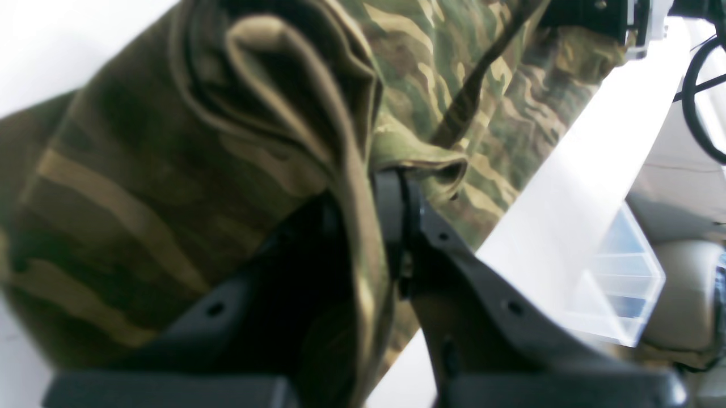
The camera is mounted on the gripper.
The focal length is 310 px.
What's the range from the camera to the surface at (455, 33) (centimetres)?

Roughly 19.6 cm.

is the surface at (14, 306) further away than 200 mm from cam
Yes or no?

No.

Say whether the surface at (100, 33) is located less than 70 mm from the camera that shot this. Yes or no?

No.

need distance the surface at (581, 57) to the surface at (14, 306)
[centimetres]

Roughly 35.8 cm.

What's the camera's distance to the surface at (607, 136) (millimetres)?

Roughly 308 mm.

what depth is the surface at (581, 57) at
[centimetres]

Roughly 24.0 cm.

